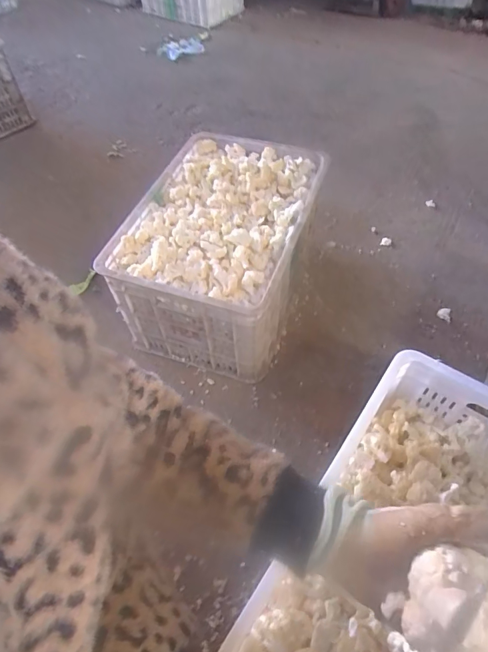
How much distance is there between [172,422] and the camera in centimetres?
35.0

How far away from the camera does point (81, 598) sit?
0.740 feet

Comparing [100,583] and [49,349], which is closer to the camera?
[49,349]

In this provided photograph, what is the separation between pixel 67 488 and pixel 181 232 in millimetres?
663

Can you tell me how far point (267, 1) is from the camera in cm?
181.9

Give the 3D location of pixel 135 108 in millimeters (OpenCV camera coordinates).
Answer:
(-394, -786, 1516)

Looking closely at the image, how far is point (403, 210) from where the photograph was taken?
1.253m

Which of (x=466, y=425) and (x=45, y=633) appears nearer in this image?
(x=45, y=633)

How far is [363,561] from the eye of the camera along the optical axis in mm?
289

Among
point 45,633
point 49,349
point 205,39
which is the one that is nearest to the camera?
point 49,349

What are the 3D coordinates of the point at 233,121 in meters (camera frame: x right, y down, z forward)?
(-0.038, -0.753, 1.545)

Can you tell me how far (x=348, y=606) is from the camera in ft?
1.706

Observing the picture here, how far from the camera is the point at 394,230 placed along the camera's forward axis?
125.0 cm

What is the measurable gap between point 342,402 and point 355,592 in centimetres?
62.7

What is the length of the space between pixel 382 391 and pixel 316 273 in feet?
1.856

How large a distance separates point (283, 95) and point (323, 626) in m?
1.603

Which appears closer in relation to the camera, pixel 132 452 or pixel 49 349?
pixel 49 349

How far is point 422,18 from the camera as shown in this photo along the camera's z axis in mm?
1715

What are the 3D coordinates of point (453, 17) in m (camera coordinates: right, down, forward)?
(0.847, -1.249, 1.705)

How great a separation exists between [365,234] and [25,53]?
4.714 feet

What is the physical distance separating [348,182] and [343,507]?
1.200 metres

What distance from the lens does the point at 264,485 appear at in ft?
1.056

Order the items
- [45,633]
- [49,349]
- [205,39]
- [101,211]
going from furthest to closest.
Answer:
1. [205,39]
2. [101,211]
3. [45,633]
4. [49,349]
